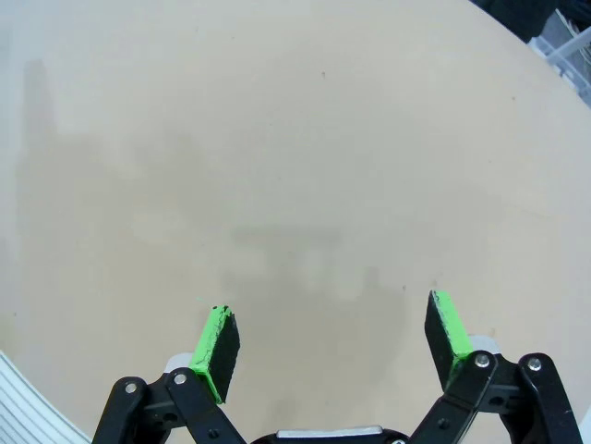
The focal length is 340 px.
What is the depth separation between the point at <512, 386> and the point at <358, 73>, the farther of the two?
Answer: Looks like 20.2 centimetres.
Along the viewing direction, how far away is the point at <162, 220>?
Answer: The camera is 24.5 centimetres from the point at <162, 220>.
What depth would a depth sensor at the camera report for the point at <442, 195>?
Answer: Estimated at 27.2 centimetres.
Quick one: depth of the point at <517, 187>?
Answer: 28.4 centimetres.
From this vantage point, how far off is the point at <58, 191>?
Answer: It's about 23.7 centimetres away.
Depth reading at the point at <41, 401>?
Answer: Estimated at 21.0 centimetres.
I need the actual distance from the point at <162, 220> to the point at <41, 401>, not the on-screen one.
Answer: About 21.2 centimetres apart.
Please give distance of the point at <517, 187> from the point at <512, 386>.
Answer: About 27.1 centimetres, straight-line.
